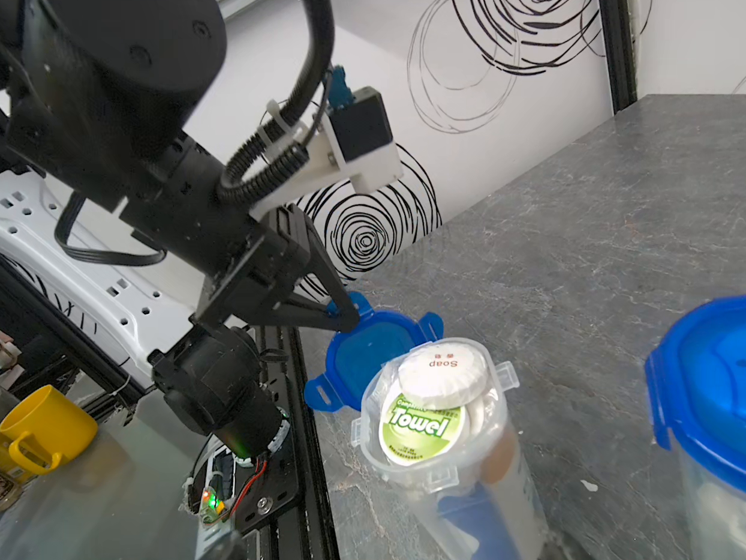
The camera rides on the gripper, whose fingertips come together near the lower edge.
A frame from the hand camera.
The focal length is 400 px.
In the pointing direction, the distance still to close between the jaws and the round white soap at pixel (442, 373) is 10.4cm.
Relative to my fingers, the round white soap at pixel (442, 373) is on my right.
